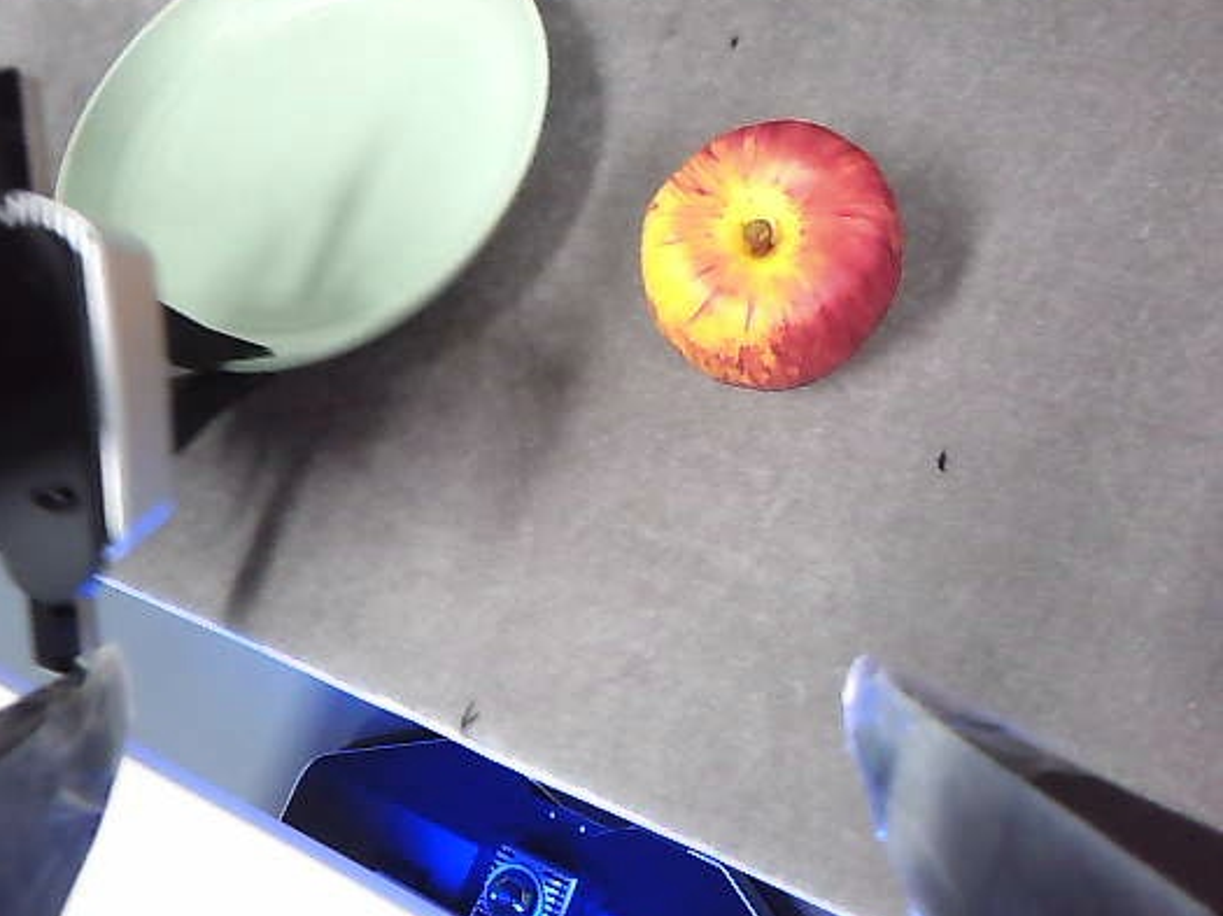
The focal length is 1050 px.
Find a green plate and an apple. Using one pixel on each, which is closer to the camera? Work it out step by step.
Green plate: pixel (315, 129), depth ≈ 42.0 cm
Apple: pixel (774, 257), depth ≈ 27.6 cm
Comparison: 27.6 < 42.0
Answer: apple
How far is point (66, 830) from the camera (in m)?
0.113
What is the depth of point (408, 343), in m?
0.378
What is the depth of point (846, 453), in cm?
31.5
